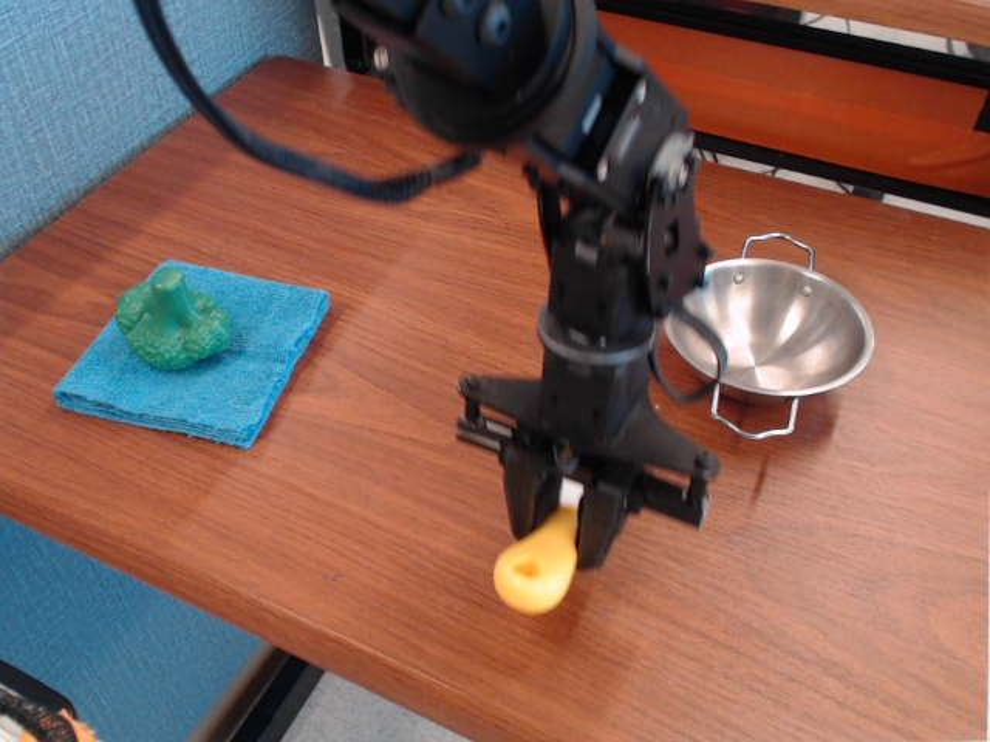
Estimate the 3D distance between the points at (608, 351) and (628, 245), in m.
0.036
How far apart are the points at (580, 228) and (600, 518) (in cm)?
11.4
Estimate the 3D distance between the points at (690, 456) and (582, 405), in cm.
4.4
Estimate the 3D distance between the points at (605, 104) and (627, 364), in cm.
9.5
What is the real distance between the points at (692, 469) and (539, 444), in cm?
6.1
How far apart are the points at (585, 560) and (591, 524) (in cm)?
2.3
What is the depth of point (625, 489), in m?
0.342
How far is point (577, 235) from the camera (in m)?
0.298
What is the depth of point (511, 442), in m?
0.359
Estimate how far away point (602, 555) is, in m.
0.365
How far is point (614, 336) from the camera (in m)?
0.303
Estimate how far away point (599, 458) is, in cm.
35.9
